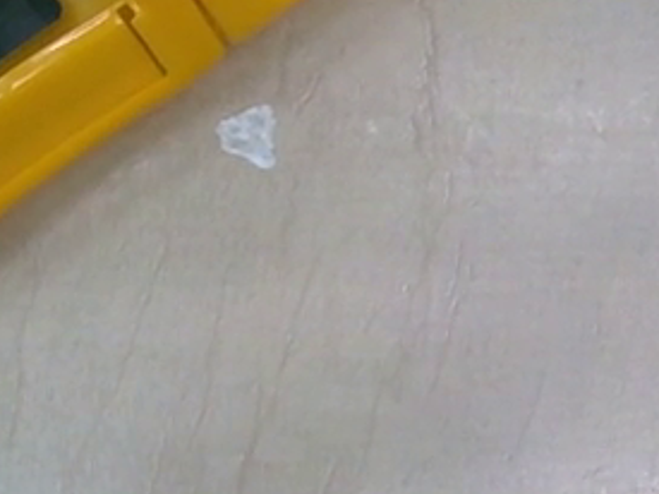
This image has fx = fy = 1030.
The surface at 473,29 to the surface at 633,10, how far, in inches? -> 2.0 in
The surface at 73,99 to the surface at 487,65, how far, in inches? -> 4.5 in
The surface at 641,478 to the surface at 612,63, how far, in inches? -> 5.2 in
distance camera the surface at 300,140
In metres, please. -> 0.310 m
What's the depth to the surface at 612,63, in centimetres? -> 31.1 cm
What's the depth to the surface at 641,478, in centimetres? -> 31.7 cm
